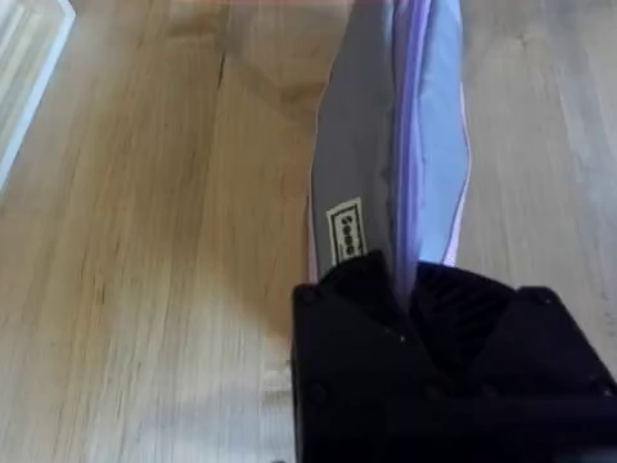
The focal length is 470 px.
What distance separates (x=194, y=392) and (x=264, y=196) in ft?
0.408

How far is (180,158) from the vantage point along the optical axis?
0.310 meters

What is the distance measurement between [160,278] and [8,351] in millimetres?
97

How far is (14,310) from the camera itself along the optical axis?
275 mm

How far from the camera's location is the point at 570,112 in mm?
311

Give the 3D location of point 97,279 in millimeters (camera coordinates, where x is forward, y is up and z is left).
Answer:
(280, -30, 130)

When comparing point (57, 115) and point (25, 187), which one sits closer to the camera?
point (25, 187)

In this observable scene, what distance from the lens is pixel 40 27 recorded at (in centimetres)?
34.2

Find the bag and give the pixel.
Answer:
(397, 142)

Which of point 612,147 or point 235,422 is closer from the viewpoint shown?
point 235,422

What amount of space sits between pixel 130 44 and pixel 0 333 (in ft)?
0.733

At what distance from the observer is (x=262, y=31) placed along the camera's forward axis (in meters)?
0.349

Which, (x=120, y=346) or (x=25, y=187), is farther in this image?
(x=25, y=187)

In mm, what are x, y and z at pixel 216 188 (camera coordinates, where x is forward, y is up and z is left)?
(301, 28, 60)

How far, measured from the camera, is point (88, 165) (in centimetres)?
31.1

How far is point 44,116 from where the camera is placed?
0.328m

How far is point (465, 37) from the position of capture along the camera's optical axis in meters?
0.337

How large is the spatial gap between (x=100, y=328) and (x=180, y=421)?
0.238 feet
